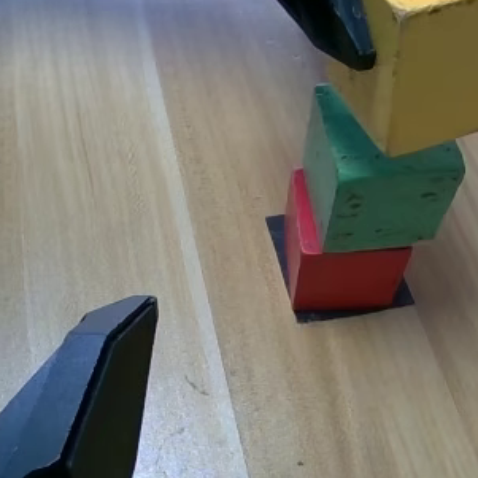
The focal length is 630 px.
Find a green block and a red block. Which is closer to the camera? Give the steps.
Green block: pixel (373, 199), depth ~ 18.4 cm
Red block: pixel (362, 278), depth ~ 22.3 cm
Depths: 18.4 < 22.3
Answer: green block
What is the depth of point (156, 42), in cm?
31.2
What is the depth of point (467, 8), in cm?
14.0
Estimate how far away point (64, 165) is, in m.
0.267
